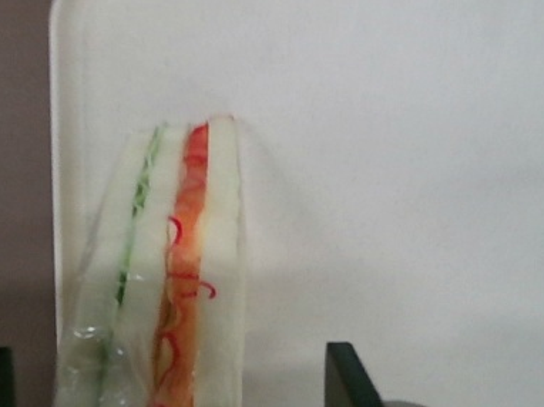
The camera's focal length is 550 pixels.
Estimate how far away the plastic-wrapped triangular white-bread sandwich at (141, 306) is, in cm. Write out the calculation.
True size ≈ 5.7 cm
Opposite edges: (69, 304), (244, 311)
Size in pixels = √((244 - 69)² + (311 - 304)²) = 175 px
Distance from the camera = focal length × true size / size in pixels = 550 × 5.7 / 175 = 17.9 cm
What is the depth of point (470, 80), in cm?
23.6
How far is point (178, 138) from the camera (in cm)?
23.8
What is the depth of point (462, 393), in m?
0.24
